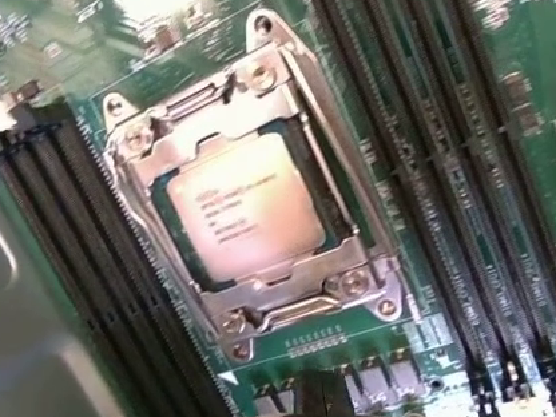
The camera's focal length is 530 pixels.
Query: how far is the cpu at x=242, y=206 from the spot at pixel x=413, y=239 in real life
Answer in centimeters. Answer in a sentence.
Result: The spot at pixel x=413, y=239 and the cpu at x=242, y=206 are 5.4 cm apart.
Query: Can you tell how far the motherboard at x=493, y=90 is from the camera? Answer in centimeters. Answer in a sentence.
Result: The z-distance from the camera to the motherboard at x=493, y=90 is 14.4 cm.
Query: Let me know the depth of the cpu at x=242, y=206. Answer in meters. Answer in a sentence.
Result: Seen from the camera, the cpu at x=242, y=206 lies at a depth of 0.166 m.
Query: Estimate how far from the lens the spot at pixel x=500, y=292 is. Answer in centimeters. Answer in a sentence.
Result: The spot at pixel x=500, y=292 appears at a camera distance of 15.7 cm.
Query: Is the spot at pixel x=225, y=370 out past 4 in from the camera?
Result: yes
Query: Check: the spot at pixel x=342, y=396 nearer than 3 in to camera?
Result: no
